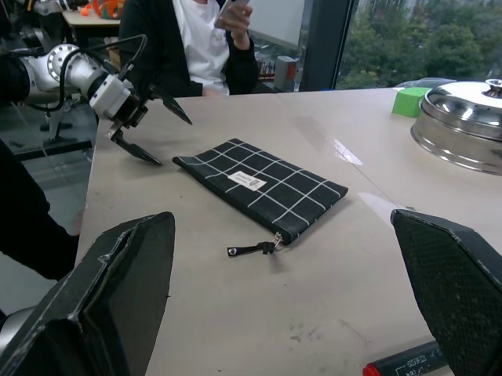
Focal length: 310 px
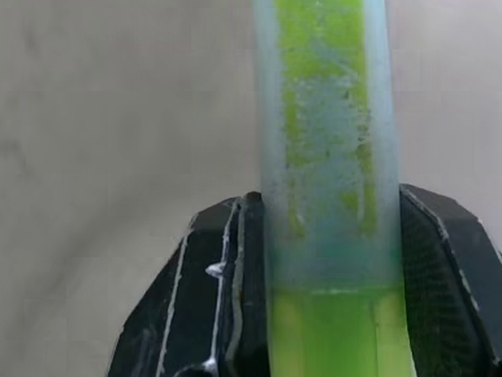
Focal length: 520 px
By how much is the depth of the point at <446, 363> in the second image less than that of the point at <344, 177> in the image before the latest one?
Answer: 371 mm
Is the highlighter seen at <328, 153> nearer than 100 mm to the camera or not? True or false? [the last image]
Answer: True
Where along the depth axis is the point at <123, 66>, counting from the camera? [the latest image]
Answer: 115 mm
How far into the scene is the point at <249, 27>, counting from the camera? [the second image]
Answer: 113 mm
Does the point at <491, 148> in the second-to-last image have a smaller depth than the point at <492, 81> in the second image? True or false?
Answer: False
